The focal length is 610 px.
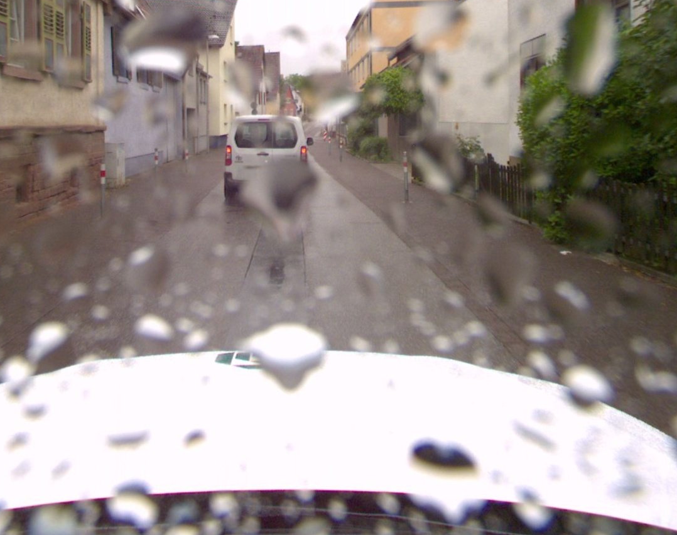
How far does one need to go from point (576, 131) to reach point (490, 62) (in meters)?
17.1

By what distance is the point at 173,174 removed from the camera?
17.5m

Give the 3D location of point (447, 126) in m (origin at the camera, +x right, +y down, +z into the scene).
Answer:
(3.93, -5.08, 22.36)

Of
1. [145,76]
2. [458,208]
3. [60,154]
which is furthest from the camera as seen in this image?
[145,76]

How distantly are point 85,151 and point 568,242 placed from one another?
27.4 feet

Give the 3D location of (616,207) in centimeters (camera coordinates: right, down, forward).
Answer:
(277, -65, 661)

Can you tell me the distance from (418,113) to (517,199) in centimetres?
1879

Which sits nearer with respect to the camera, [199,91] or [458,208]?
[458,208]

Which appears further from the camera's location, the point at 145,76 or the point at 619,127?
the point at 145,76

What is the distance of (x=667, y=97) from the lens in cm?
576

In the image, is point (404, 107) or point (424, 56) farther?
point (424, 56)

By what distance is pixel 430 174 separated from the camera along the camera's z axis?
1398cm

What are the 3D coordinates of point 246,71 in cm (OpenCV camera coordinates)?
(-957, -1984, 6042)

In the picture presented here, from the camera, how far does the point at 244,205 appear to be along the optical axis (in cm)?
1191

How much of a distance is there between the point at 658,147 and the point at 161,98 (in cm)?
1849

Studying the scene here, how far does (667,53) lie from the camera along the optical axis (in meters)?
4.67

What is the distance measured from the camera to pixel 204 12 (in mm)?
38904

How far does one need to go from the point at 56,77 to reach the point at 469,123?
13686mm

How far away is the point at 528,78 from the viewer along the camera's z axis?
26.5 ft

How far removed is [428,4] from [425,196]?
27586 mm

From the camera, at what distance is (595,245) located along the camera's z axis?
720 centimetres

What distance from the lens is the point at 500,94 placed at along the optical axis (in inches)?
905

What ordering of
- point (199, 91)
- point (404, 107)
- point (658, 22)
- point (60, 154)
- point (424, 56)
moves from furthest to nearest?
point (199, 91) > point (424, 56) > point (404, 107) > point (60, 154) > point (658, 22)
